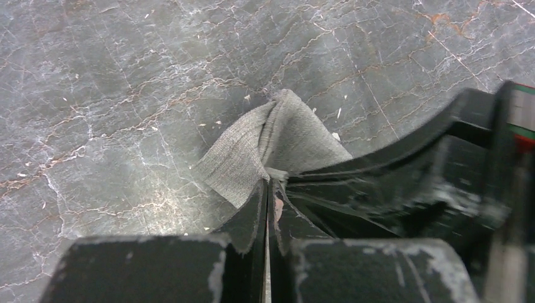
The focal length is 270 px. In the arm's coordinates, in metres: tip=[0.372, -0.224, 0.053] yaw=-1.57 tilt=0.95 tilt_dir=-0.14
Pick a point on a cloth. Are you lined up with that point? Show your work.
Cloth: at (277, 143)
Spot straight below the gripper: (257, 182)
Gap right in the image ≈ 0.010 m
Gap up in the image ≈ 0.025 m
Image right, in the arm's axes = (cos(yaw), sin(yaw)) = (cos(-1.57), sin(-1.57)) = (0.001, -1.000)
Image up, in the arm's axes = (-sin(yaw), cos(yaw)) = (1.000, 0.001)
Move = gap right × image right + gap up × image up = 0.010 × (0.001, -1.000) + 0.025 × (1.000, 0.001) = (0.025, -0.010) m
Goal = tip + move = (0.372, -0.224) + (0.025, -0.010) = (0.397, -0.234) m
Length of the move = √(0.025² + (-0.010)²) = 0.027 m
Lined up (within 0.02 m)? 0.027 ≥ 0.02, so no
